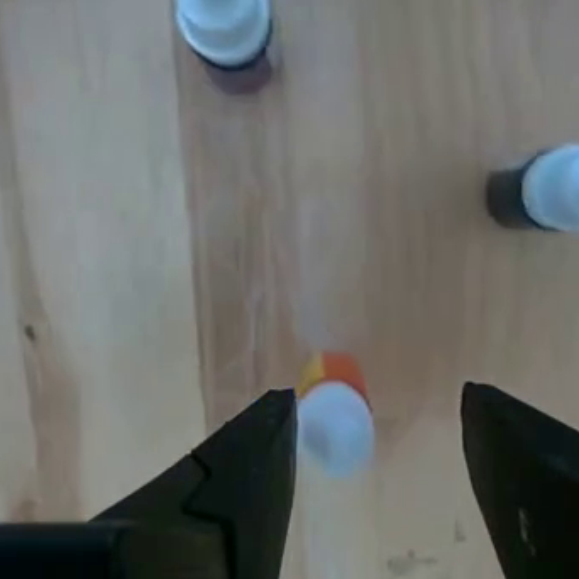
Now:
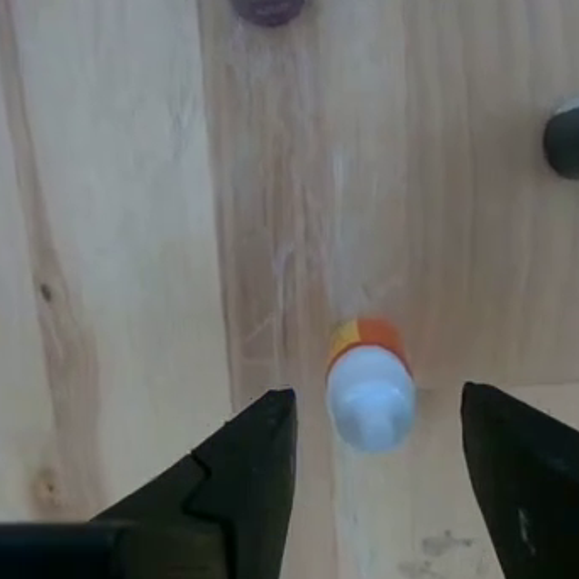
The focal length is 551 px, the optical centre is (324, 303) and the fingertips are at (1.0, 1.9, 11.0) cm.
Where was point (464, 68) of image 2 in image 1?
[415, 131]
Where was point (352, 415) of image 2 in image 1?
[319, 443]
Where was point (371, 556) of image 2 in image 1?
[339, 576]
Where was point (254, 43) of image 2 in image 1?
[228, 108]
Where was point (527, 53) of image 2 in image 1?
[470, 119]
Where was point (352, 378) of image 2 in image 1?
[319, 409]
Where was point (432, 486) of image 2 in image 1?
[395, 509]
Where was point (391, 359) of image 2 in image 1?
[352, 393]
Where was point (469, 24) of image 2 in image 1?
[418, 94]
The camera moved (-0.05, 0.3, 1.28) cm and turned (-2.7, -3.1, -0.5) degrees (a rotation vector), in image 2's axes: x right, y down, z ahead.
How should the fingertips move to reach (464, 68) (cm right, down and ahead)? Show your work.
Same point in image 1: (415, 131)
Lens distortion: small
Without the rotation = (415, 131) rotated by (2.7, 3.1, 0.5) degrees = (449, 101)
Parallax in y = 101 − 68 = 33 px
Pixels from centre = 101 − 303 = -202 px
Depth = (focal length × move down − pixels from centre × move ahead) / parallax = (551 × 0.3 − (-202) × 1.28) / 33 = (165.3 − (-258.56)) / 33 = 423.86 / 33 = 12.8 cm
Right of the camera = (x − centre x) × depth / focal length = (464 − 324) × 12.8 / 551 = 3.3 cm
Down from the camera = (y − centre y) × depth / focal length = (68 − 303) × 12.8 / 551 = -5.5 cm
Offset = (right, down, depth) − fingertips = (3.3, -5.5, 12.8) − (1.0, 1.9, 11.0) = (2.3, -7.4, 1.8) cm
If I closed now, would that point be between the fingertips? no
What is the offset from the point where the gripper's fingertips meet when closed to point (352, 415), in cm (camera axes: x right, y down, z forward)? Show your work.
Same point in image 1: (319, 443)
Lens distortion: small
Without the rotation = (319, 443) rotated by (2.7, 3.1, 0.5) degrees = (348, 416)
Parallax in x = 348 − 352 = -4 px, too small to triangulate
Estimated depth ≈ 10.0 cm
Right of the camera = (x − centre x) × depth / focal length = (352 − 324) × 10.0 / 551 = 0.5 cm
Down from the camera = (y − centre y) × depth / focal length = (415 − 303) × 10.0 / 551 = 2.0 cm
Offset = (right, down, depth) − fingertips = (0.5, 2.0, 10.0) − (1.0, 1.9, 11.0) = (-0.5, 0.1, -1.0) cm
If I closed now, would that point be between the fingertips? yes
